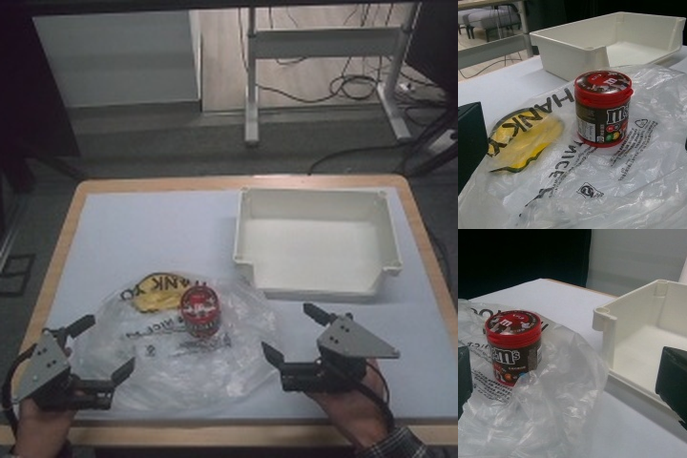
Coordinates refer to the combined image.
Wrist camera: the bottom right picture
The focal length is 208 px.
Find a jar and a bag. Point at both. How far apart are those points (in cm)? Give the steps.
Jar: at (513, 348), depth ≈ 22.4 cm
Bag: at (553, 395), depth ≈ 18.2 cm
Difference across the image ≈ 5.8 cm
Depth difference = 22.4 − 18.2 = 4.2 cm
Straight-line distance = √(difference across the image² + depth difference²) = √(5.8² + 4.2²) = 7.2 cm
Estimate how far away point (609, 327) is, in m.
0.24
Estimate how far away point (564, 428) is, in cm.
15.2
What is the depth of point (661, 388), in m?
0.08
